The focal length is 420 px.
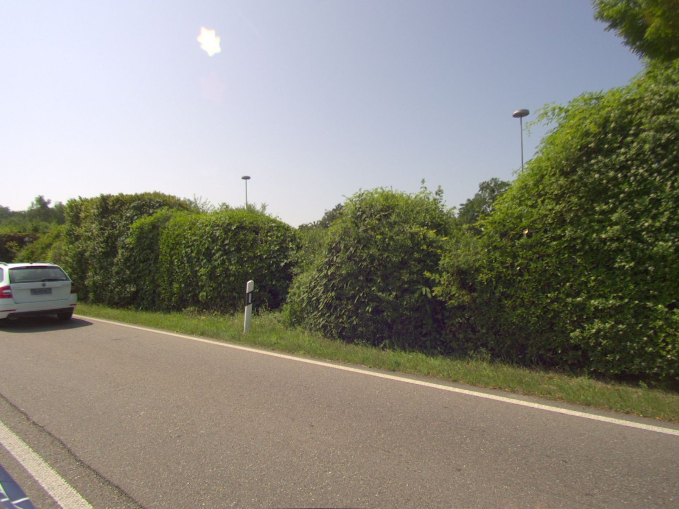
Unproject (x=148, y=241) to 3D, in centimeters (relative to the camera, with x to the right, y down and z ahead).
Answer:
(-528, -36, 1147)

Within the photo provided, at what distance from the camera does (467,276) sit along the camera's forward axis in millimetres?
6066

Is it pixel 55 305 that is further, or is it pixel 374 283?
pixel 55 305

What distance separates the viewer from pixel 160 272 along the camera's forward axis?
36.6 feet

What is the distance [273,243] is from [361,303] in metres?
3.53

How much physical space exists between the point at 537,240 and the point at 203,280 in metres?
7.60

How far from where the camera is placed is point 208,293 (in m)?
10.2

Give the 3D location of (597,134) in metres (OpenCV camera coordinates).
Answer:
(2.92, -1.32, 4.92)

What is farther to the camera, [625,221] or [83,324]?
[83,324]

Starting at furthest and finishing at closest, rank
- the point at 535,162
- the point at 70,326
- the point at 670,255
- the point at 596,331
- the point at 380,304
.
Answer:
the point at 70,326, the point at 380,304, the point at 535,162, the point at 596,331, the point at 670,255

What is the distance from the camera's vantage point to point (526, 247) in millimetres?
5451

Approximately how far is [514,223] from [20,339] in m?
9.07

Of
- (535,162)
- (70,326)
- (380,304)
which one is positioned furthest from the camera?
(70,326)

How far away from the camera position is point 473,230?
19.9 feet

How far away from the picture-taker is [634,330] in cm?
464

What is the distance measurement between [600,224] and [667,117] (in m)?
1.17

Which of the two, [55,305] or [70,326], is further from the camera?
[70,326]

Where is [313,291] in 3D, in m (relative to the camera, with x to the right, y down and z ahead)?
(-0.49, 0.67, 7.94)

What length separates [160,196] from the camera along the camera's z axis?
41.5 ft

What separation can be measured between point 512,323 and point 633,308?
1290 millimetres

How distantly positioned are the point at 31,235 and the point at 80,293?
19.3m

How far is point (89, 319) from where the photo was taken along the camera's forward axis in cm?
1071

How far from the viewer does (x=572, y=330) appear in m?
5.08
